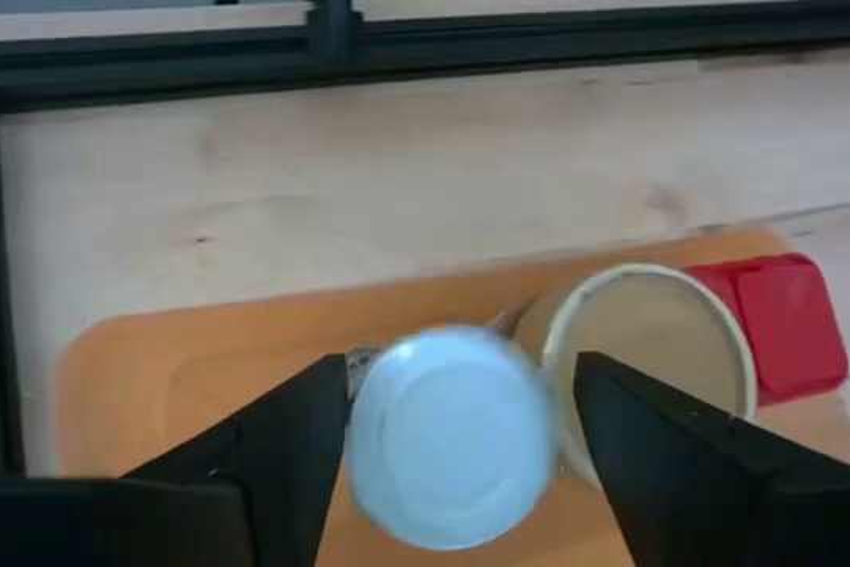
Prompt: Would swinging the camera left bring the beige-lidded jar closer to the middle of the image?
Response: no

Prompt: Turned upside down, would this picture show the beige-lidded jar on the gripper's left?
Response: yes

